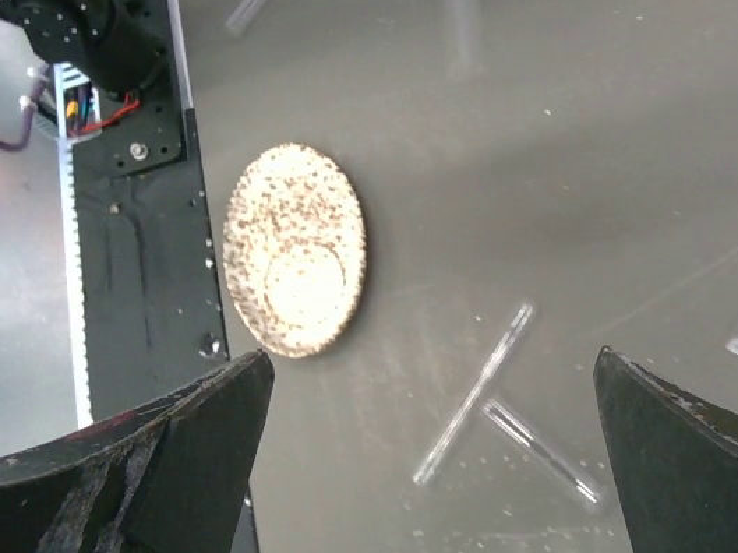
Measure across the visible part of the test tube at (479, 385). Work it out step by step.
Actual span ≈ 14.8 cm
Opposite edges: (419, 483), (530, 305)
Apparent span = sqrt((530 - 419)^2 + (483 - 305)^2) = 210 px
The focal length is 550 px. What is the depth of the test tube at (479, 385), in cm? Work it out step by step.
Depth = focal length * actual span / apparent span = 550 * 14.8 / 210 = 38.8 cm
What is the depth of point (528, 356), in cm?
38.7
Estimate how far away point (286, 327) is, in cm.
41.1
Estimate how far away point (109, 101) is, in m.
0.470
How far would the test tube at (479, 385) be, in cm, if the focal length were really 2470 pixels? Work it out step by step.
Depth = focal length * actual span / apparent span = 2470 * 14.8 / 210 = 174.1 cm
